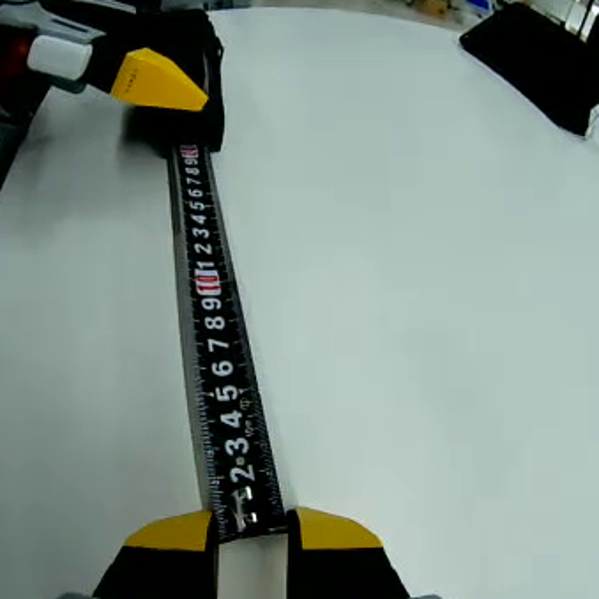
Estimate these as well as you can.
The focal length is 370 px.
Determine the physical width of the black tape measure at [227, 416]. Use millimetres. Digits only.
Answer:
25
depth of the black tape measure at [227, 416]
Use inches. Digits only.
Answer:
4.9
